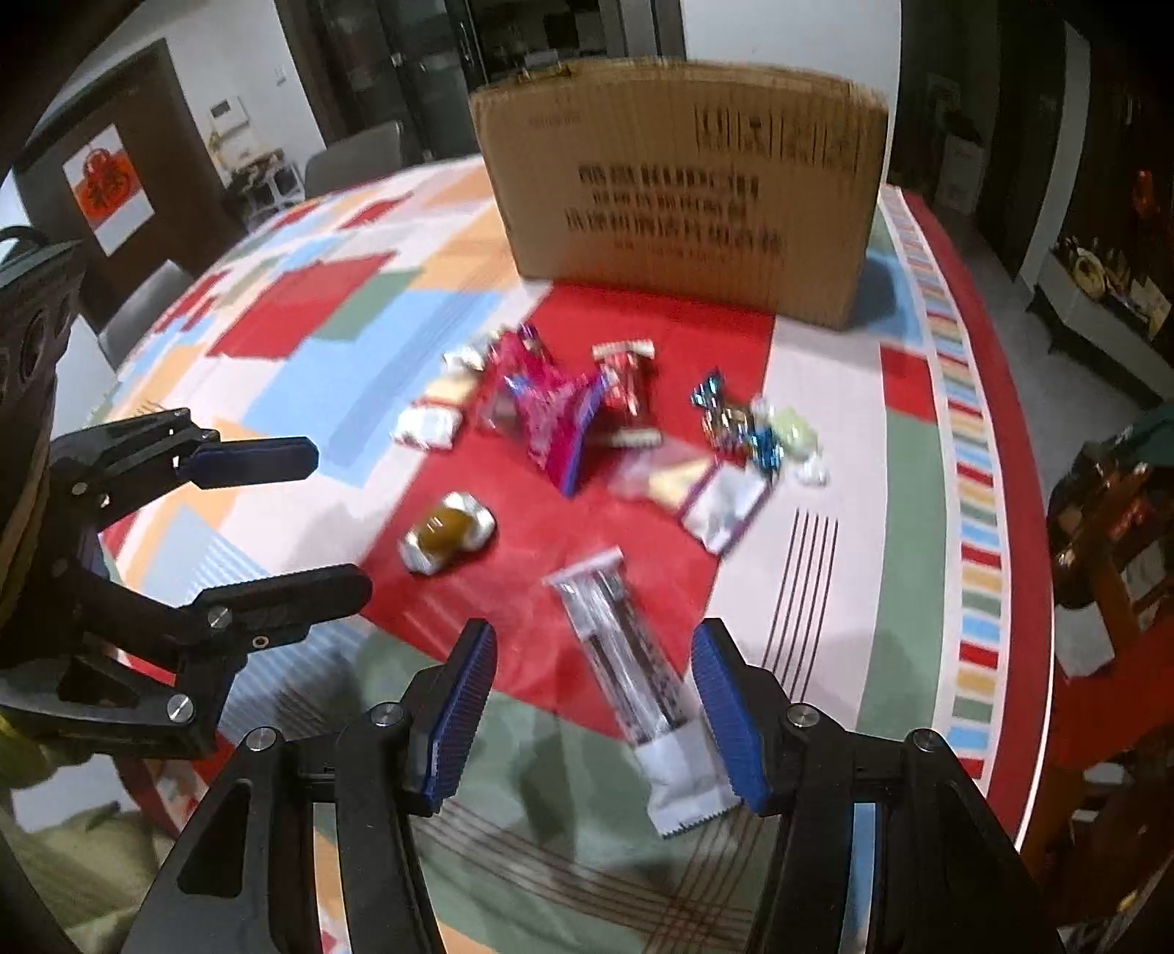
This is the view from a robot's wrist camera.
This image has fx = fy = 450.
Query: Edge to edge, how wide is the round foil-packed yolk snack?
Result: approximately 2.5 centimetres
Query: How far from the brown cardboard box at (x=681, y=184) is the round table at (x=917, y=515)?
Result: approximately 20.9 centimetres
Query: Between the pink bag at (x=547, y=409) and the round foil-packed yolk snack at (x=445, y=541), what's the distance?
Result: approximately 7.2 centimetres
